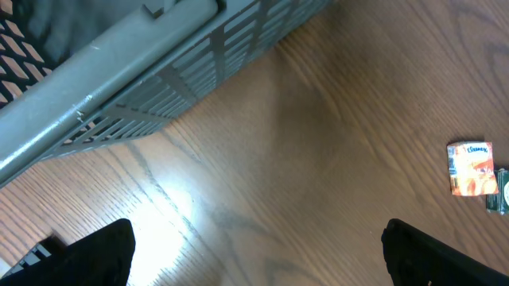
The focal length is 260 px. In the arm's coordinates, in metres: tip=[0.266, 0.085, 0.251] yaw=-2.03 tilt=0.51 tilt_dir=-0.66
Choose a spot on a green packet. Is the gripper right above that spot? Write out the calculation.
Green packet: pixel (497, 199)
Going straight down, the gripper lands at: (234, 176)
Offset right in the picture ≈ 0.379 m
Offset up in the picture ≈ -0.033 m
Picture right, in the arm's axes = (cos(yaw), sin(yaw)) = (cos(-2.03), sin(-2.03)) = (-0.443, -0.896)
Picture up, in the arm's axes = (-sin(yaw), cos(yaw)) = (0.896, -0.443)
Move = offset right × picture right + offset up × picture up = 0.379 × (-0.443, -0.896) + (-0.033) × (0.896, -0.443) = (-0.197, -0.325) m
Target = tip + move = (0.266, 0.085) + (-0.197, -0.325) = (0.069, -0.240) m
Distance to move = √((-0.197)² + (-0.325)²) = 0.380 m
Lined up (within 0.02 m)? 0.380 ≥ 0.02, so no
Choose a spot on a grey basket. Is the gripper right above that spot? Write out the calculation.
Grey basket: pixel (137, 75)
Going straight down, the gripper lands at: (234, 176)
Offset right in the picture ≈ -0.051 m
Offset up in the picture ≈ 0.065 m
Picture right, in the arm's axes = (cos(yaw), sin(yaw)) = (cos(-2.03), sin(-2.03)) = (-0.443, -0.896)
Picture up, in the arm's axes = (-sin(yaw), cos(yaw)) = (0.896, -0.443)
Move = offset right × picture right + offset up × picture up = -0.051 × (-0.443, -0.896) + 0.065 × (0.896, -0.443) = (0.081, 0.017) m
Target = tip + move = (0.266, 0.085) + (0.081, 0.017) = (0.347, 0.102) m
Distance to move = √(0.081² + 0.017²) = 0.083 m
Lined up (within 0.02 m)? 0.083 ≥ 0.02, so no
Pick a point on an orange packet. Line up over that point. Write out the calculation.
Orange packet: pixel (471, 154)
Going straight down, the gripper lands at: (234, 176)
Offset right in the picture ≈ 0.327 m
Offset up in the picture ≈ 0.032 m
Picture right, in the arm's axes = (cos(yaw), sin(yaw)) = (cos(-2.03), sin(-2.03)) = (-0.443, -0.896)
Picture up, in the arm's axes = (-sin(yaw), cos(yaw)) = (0.896, -0.443)
Move = offset right × picture right + offset up × picture up = 0.327 × (-0.443, -0.896) + 0.032 × (0.896, -0.443) = (-0.116, -0.307) m
Target = tip + move = (0.266, 0.085) + (-0.116, -0.307) = (0.150, -0.222) m
Distance to move = √((-0.116)² + (-0.307)²) = 0.328 m
Lined up before the move (within 0.02 m)? 0.328 ≥ 0.02, so no
